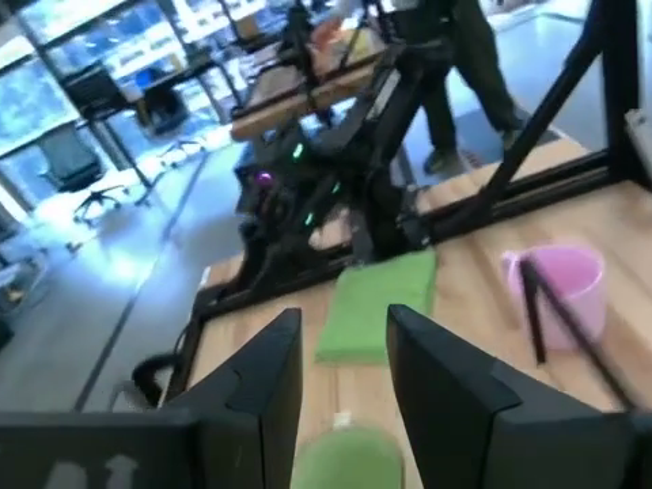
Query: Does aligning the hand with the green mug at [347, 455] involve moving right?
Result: yes
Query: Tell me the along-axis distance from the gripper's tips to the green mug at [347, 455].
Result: about 6.5 inches
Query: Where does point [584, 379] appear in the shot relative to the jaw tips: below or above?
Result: below
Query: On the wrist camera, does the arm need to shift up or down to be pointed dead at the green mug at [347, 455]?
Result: down
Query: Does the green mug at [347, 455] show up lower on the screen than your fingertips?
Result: yes
